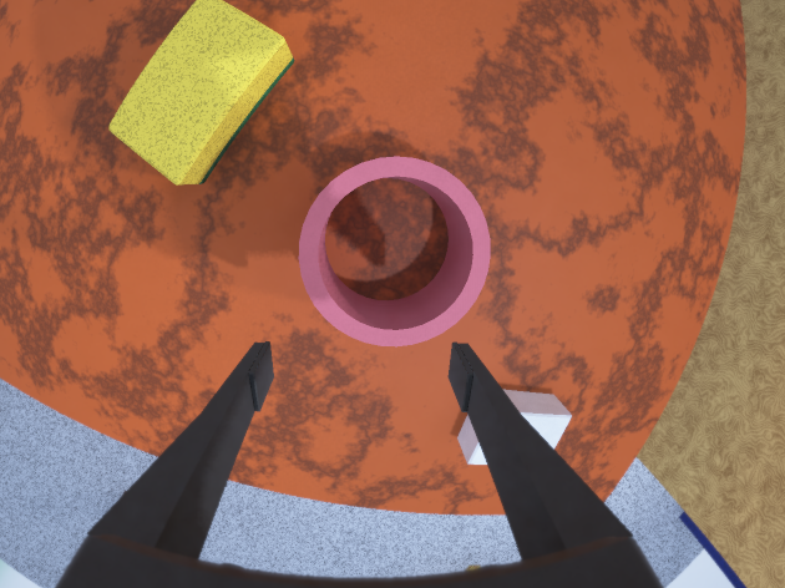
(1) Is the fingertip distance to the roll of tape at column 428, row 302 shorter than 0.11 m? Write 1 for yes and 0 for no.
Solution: 1
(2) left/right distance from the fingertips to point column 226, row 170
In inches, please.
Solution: Left 3.3 in.
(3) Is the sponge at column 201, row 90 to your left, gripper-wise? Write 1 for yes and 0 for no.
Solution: 1
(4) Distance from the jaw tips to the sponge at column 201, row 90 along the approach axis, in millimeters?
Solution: 54 mm.
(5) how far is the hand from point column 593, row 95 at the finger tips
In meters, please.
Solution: 0.235 m.
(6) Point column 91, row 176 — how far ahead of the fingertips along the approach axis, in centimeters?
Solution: 8.7 cm.
